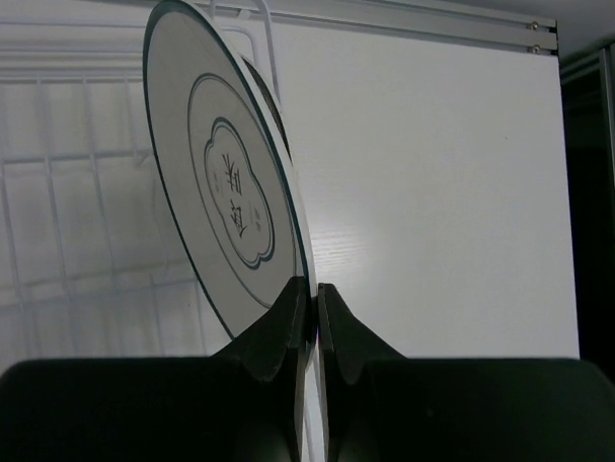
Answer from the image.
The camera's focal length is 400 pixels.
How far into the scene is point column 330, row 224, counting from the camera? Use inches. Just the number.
15.3
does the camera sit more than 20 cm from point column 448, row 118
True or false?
true
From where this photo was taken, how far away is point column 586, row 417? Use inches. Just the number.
1.2
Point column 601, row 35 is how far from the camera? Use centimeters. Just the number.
59.4
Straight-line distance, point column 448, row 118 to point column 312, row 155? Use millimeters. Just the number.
168
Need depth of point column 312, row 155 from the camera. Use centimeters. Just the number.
38.8
